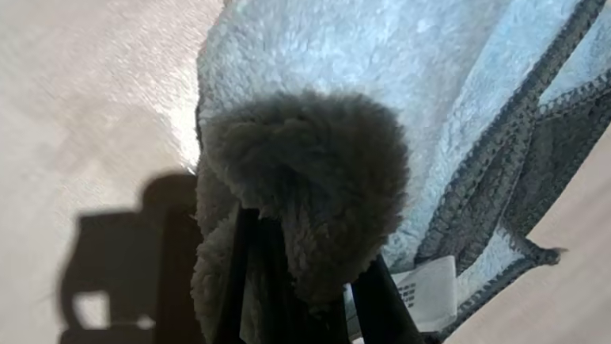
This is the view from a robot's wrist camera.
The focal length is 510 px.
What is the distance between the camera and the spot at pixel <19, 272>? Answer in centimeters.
I'd estimate 15.4 centimeters.
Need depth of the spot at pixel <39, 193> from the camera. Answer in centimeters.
15.7 centimeters or so.
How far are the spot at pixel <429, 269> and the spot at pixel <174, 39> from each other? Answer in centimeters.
Estimated: 10.8 centimeters.
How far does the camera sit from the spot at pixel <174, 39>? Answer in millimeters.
Maybe 166 millimeters.
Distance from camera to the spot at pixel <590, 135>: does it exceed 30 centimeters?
No
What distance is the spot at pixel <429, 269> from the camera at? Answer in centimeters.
Maybe 15.3 centimeters.
